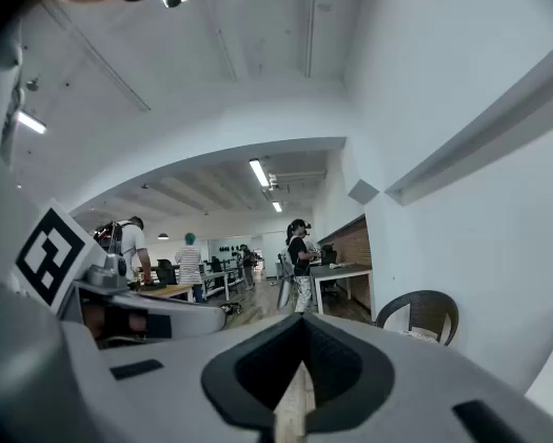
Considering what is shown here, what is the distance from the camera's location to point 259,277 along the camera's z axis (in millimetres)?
5679

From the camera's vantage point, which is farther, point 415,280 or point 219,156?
point 219,156

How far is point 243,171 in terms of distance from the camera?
13.918ft

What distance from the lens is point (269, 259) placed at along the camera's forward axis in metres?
5.56

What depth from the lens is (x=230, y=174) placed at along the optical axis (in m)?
4.35

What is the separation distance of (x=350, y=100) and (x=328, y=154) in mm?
1673

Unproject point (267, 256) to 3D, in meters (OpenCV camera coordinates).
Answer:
(-0.354, 1.255, 5.594)

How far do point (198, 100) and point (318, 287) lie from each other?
2910 mm

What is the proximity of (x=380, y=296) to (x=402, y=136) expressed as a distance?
1.39m

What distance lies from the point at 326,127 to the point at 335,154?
1316mm

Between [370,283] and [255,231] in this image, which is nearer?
[370,283]

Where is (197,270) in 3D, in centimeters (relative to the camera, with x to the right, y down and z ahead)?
(-148.1, 87.7, 276.2)

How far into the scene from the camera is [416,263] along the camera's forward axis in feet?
3.02

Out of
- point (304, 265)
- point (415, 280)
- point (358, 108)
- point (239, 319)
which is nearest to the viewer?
point (415, 280)

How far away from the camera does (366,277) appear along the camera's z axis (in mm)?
1965

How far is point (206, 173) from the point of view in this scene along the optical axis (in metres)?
4.16

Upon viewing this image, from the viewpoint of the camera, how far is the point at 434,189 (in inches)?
28.23

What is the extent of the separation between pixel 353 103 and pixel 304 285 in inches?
94.26

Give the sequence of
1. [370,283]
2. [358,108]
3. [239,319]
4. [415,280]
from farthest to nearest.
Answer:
[239,319], [370,283], [358,108], [415,280]

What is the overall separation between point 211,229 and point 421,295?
21.069 ft

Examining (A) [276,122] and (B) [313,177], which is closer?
(A) [276,122]

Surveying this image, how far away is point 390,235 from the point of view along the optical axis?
1075 mm

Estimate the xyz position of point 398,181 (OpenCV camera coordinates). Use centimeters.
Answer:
(88.4, -31.2, 94.8)
